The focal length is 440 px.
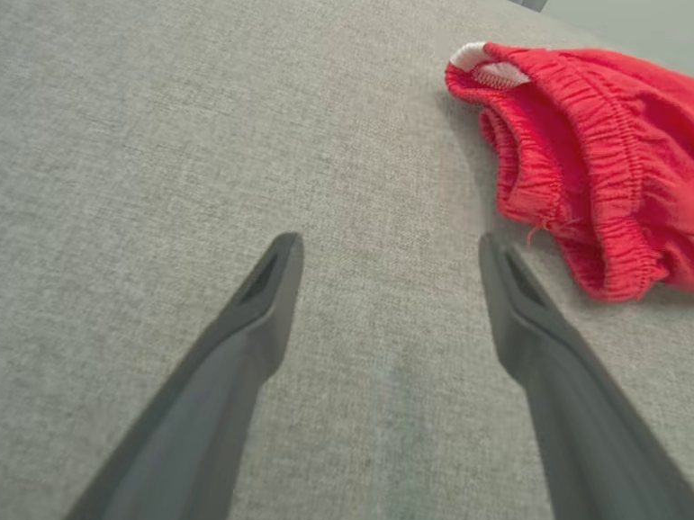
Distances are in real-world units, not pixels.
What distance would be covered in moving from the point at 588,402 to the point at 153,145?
152mm

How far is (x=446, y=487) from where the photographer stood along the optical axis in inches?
4.87

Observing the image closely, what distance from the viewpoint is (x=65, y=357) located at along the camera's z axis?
11.8 cm

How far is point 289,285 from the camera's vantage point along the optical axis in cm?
9.4

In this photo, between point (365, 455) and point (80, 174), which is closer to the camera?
point (365, 455)

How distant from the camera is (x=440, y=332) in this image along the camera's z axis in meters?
0.144

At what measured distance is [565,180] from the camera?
0.155 metres

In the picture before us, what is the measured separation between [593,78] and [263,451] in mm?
169

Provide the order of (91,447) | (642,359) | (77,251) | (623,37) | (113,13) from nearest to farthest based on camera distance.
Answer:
1. (91,447)
2. (77,251)
3. (642,359)
4. (113,13)
5. (623,37)

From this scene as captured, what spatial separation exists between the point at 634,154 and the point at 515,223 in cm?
4.9

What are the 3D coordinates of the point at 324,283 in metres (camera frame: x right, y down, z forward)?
(-0.006, 0.007, 0.143)

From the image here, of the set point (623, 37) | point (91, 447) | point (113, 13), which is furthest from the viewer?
point (623, 37)

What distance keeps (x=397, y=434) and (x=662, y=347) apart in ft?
0.364

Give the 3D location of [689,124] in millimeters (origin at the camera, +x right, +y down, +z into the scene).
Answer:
(137, -53, 158)

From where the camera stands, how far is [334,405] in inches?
5.00

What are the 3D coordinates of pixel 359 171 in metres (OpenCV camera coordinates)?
(0.006, -0.035, 0.170)

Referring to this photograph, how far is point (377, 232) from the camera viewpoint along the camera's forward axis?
158 mm

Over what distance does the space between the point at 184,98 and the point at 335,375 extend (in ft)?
0.396

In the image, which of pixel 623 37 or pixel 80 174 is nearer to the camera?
pixel 80 174

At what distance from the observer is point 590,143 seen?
0.478 ft

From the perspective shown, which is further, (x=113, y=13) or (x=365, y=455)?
(x=113, y=13)

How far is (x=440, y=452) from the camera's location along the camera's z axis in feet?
0.417

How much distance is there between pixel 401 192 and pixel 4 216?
12.8 centimetres
